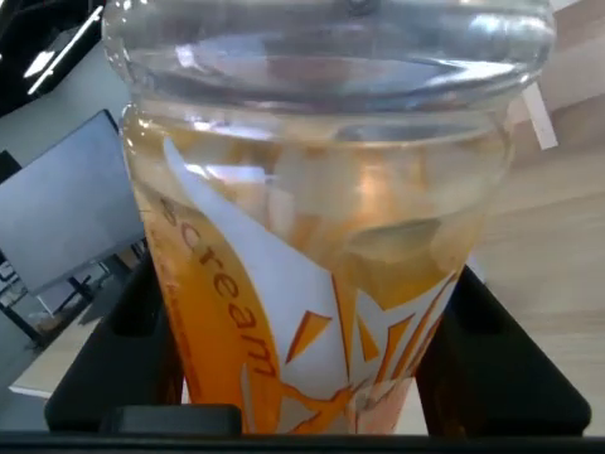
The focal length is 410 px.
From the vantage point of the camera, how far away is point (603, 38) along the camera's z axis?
533mm

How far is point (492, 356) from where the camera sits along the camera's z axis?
7.7cm

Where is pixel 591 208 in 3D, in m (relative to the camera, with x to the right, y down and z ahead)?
(0.283, -0.018, 0.433)

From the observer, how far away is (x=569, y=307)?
360 millimetres

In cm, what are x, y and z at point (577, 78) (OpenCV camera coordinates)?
(35.6, -19.3, 57.1)

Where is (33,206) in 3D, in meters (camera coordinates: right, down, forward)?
(-0.676, -0.052, 0.976)

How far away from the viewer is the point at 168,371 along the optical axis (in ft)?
0.251

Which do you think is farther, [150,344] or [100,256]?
[100,256]

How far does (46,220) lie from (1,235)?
145 millimetres

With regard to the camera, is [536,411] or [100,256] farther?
[100,256]

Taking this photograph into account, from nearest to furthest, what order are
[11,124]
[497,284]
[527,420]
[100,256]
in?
1. [527,420]
2. [497,284]
3. [100,256]
4. [11,124]

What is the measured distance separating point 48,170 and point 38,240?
0.630ft

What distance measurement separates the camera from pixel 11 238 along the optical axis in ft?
3.254

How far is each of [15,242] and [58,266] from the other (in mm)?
129

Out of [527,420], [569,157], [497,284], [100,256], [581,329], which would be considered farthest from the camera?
[100,256]

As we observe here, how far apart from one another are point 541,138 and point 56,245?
1.026 meters

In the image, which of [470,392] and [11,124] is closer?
[470,392]

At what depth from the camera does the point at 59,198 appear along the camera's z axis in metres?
0.940

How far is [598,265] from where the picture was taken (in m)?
0.378

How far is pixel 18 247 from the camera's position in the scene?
39.21 inches

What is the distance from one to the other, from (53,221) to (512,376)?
1.098 meters

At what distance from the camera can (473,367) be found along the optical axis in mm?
75

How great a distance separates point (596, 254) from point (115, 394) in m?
0.433
